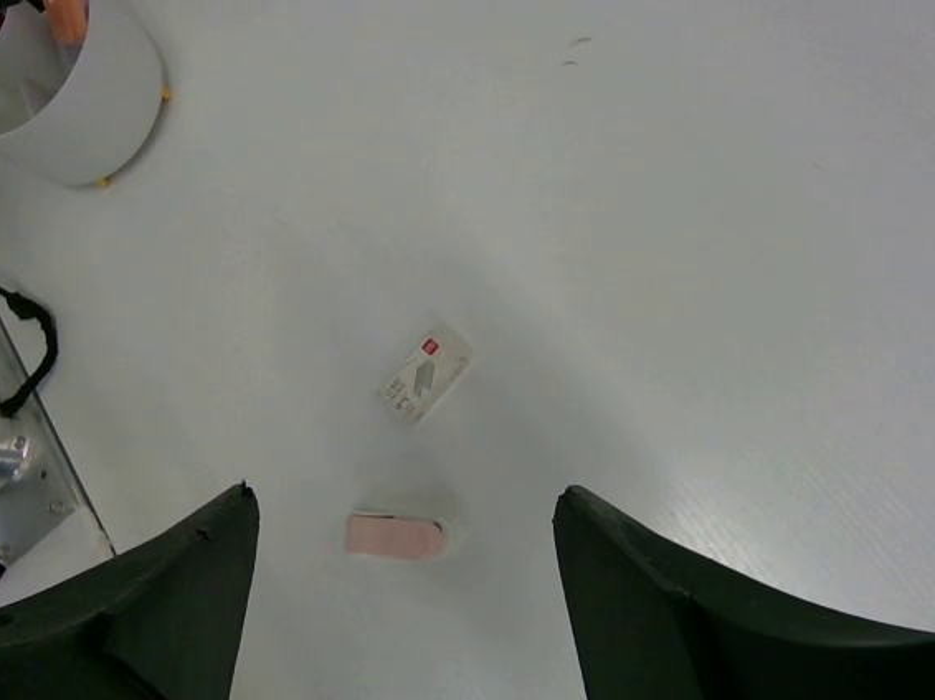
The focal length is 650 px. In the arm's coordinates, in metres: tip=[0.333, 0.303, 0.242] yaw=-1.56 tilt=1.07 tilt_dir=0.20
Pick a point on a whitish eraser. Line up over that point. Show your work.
Whitish eraser: at (436, 362)
Where the gripper would land: (545, 514)
Error right in the picture ≈ -0.061 m
Error up in the picture ≈ 0.094 m
Picture right, in the arm's axes = (cos(yaw), sin(yaw)) = (cos(-1.56), sin(-1.56)) = (0.011, -1.000)
Picture up, in the arm's axes = (-sin(yaw), cos(yaw)) = (1.000, 0.011)
Move = error right × picture right + error up × picture up = -0.061 × (0.011, -1.000) + 0.094 × (1.000, 0.011) = (0.093, 0.062) m
Goal = tip + move = (0.333, 0.303) + (0.093, 0.062) = (0.426, 0.365) m
Length of the move = √(0.093² + 0.062²) = 0.112 m
Lined up already (within 0.02 m)? 0.112 ≥ 0.02, so no
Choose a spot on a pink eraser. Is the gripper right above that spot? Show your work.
Pink eraser: at (375, 535)
Where the gripper would land: (545, 514)
Error right in the picture ≈ -0.095 m
Error up in the picture ≈ -0.012 m
Picture right, in the arm's axes = (cos(yaw), sin(yaw)) = (cos(-1.56), sin(-1.56)) = (0.011, -1.000)
Picture up, in the arm's axes = (-sin(yaw), cos(yaw)) = (1.000, 0.011)
Move = error right × picture right + error up × picture up = -0.095 × (0.011, -1.000) + (-0.012) × (1.000, 0.011) = (-0.013, 0.095) m
Goal = tip + move = (0.333, 0.303) + (-0.013, 0.095) = (0.320, 0.398) m
Length of the move = √((-0.013)² + 0.095²) = 0.096 m
Lined up (within 0.02 m)? 0.096 ≥ 0.02, so no
